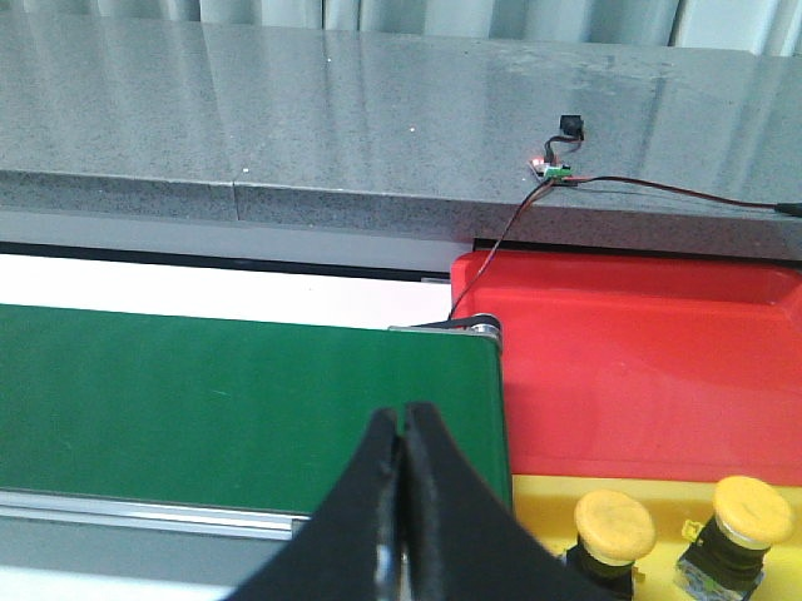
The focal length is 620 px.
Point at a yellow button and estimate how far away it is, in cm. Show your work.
Pixel: (614, 525)
Endpoints: (582, 541), (646, 509)
Size in pixels = √((646 - 582)² + (541 - 509)²) = 72 px
True size ≈ 3.7 cm
Distance = focal length × true size / size in pixels = 620 × 3.7 / 72 = 31.9 cm
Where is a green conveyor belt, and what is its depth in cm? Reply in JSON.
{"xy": [148, 407], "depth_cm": 36.2}
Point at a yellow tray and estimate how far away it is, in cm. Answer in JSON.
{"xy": [546, 500], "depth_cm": 36.9}
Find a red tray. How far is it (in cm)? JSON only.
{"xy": [653, 368], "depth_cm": 50.5}
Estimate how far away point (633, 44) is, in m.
1.072
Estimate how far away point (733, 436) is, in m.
0.447
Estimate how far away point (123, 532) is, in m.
0.339
